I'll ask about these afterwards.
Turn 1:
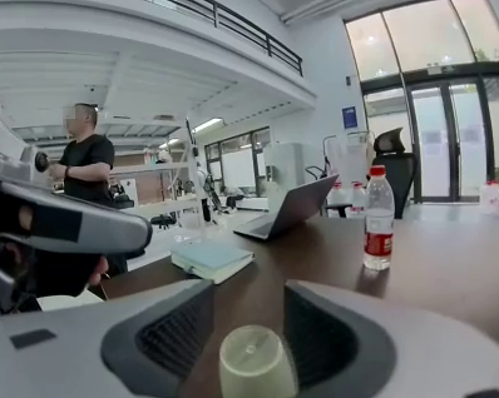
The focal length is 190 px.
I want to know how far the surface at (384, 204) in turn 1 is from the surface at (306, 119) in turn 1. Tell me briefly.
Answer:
roughly 4.27 m
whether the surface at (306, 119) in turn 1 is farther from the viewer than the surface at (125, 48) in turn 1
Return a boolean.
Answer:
true
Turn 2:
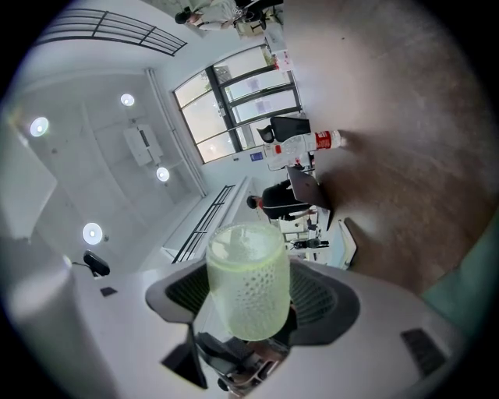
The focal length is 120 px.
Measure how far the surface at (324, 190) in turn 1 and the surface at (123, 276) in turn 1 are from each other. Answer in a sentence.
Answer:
They're about 0.69 m apart.
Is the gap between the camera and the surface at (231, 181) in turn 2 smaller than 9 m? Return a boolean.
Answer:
true
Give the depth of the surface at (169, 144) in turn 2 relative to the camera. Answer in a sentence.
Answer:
That's 3.92 m.
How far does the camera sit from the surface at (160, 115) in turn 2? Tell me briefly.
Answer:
About 3.21 m from the camera.
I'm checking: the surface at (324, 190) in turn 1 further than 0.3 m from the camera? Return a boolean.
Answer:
true
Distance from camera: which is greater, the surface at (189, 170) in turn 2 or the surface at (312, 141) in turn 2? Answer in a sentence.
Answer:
The surface at (189, 170) in turn 2 is the farther one.
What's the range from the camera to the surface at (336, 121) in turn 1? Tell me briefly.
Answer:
About 3.61 m.
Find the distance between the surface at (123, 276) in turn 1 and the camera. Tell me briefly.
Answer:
About 0.46 m.
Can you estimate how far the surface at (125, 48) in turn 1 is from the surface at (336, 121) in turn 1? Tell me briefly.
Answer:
Somewhere around 3.85 m.
